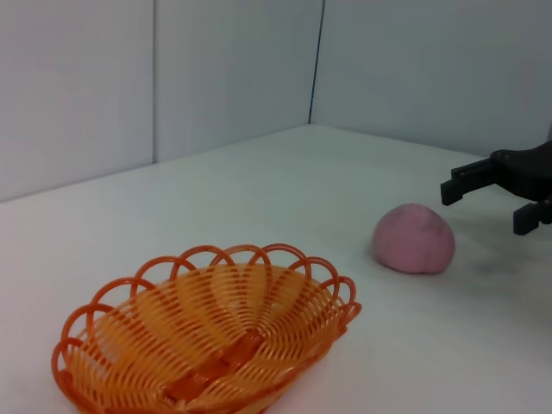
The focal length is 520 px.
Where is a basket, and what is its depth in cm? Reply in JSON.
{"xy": [216, 340], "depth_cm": 30.2}
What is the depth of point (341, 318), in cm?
28.6
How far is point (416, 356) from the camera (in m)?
0.316
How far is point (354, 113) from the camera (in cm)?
87.7
